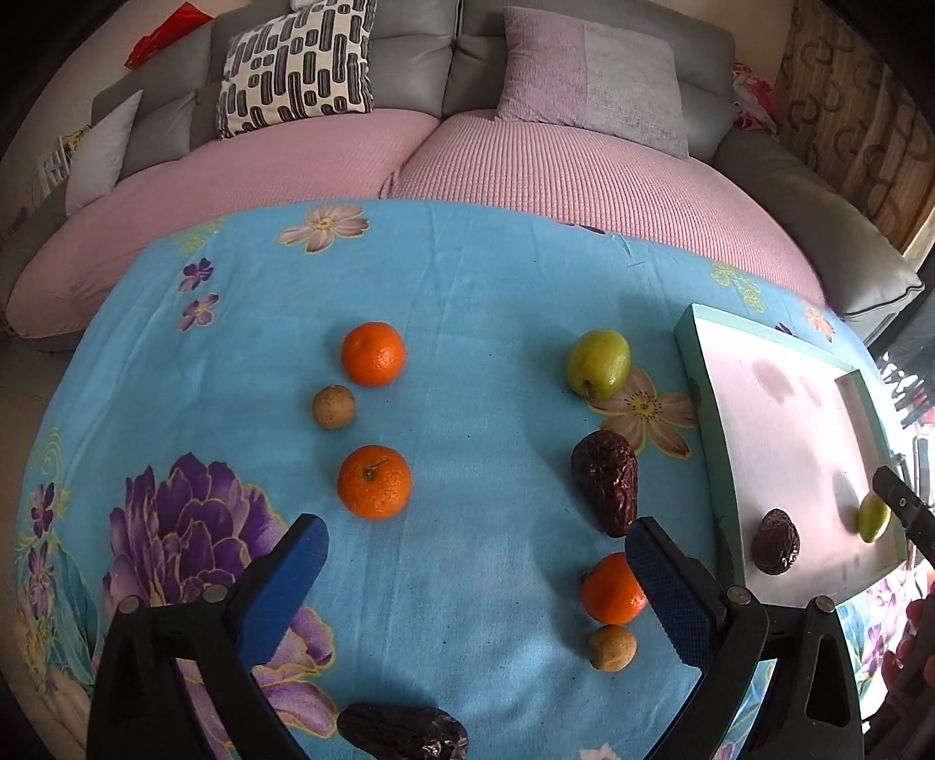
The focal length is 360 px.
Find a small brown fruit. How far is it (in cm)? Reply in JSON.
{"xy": [332, 404], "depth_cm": 18.3}
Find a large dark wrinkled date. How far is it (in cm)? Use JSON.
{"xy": [602, 458], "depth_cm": 17.0}
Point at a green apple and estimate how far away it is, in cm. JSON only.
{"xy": [599, 360], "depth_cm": 19.8}
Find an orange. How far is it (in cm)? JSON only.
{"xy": [612, 594], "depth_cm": 13.7}
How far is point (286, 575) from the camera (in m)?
0.077
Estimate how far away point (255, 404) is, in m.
0.195
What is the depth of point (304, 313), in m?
0.233
